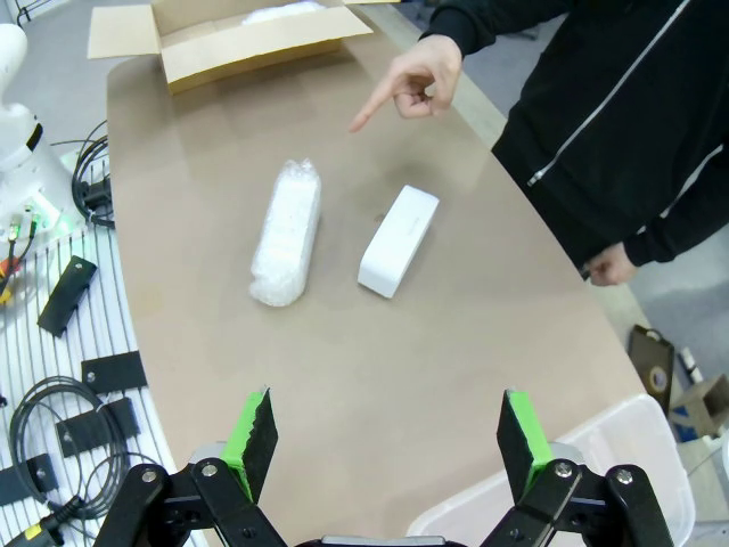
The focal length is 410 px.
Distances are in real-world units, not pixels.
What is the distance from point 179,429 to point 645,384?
5.695 ft

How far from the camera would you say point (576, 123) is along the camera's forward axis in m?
0.579

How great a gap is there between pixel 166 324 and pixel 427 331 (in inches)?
12.73

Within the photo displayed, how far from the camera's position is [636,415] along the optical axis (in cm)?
39.0

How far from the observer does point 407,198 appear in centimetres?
49.8

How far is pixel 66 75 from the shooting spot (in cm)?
194.9

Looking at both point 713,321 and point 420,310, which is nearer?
point 420,310

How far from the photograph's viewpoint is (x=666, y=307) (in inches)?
66.20

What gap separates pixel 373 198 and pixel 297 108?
226 millimetres

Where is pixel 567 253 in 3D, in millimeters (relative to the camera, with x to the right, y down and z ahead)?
(416, -61, 776)

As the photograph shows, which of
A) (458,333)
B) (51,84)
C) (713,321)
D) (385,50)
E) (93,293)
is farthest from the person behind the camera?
(51,84)

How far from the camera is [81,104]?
183.8cm

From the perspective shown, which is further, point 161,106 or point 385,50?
point 385,50

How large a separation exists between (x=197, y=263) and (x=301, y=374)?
201 millimetres

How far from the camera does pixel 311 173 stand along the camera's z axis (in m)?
0.495

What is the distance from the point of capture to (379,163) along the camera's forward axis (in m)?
0.612

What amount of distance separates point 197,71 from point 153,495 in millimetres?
604

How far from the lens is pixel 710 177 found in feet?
1.528

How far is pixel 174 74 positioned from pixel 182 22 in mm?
371

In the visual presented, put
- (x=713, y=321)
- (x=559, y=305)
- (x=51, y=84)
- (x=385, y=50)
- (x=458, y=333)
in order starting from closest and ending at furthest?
(x=458, y=333)
(x=559, y=305)
(x=385, y=50)
(x=713, y=321)
(x=51, y=84)

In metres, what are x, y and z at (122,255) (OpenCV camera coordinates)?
(-0.334, -0.038, 0.506)

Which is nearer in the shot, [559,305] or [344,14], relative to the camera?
[559,305]

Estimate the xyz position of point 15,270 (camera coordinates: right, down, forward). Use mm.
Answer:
(-658, -24, 583)
